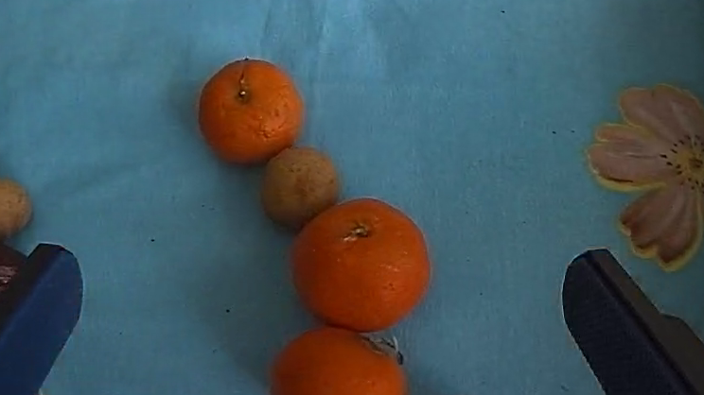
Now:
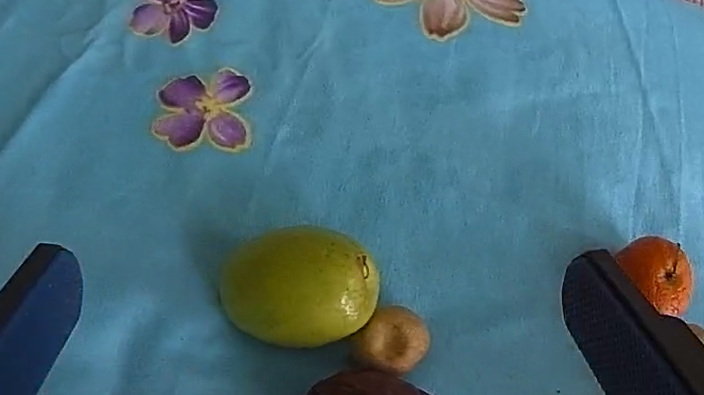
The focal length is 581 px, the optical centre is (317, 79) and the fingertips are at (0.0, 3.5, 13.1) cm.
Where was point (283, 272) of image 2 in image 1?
out of view
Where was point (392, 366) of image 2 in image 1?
out of view
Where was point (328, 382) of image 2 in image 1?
out of view
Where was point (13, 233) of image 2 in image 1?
out of view
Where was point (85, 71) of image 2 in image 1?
out of view
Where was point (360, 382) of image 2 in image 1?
out of view
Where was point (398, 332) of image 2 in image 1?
out of view
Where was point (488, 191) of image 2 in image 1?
[102, 64]
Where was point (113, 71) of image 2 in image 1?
out of view
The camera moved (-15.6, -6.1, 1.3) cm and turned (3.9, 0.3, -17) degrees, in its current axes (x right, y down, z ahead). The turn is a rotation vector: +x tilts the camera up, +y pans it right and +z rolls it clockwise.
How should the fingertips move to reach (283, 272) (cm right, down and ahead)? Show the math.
In image 1: out of view, so can't triangulate
Depth ~ 16.4 cm
Right of the camera ~ -1.0 cm
Down from the camera ~ 5.7 cm
From the fingertips = (right, down, depth) - fingertips = (-1.0, 5.7, 16.4) - (0.0, 3.5, 13.1) = (-1.0, 2.2, 3.3) cm
Would closing now pinch that exact spot? no
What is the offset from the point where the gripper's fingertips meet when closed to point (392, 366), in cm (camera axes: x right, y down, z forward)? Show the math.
In image 1: out of view, so can't triangulate
Depth ~ 16.3 cm
Right of the camera ~ 2.3 cm
Down from the camera ~ 8.9 cm
From the fingertips = (right, down, depth) - fingertips = (2.3, 8.9, 16.3) - (0.0, 3.5, 13.1) = (2.3, 5.4, 3.2) cm
Would closing now pinch that exact spot? no
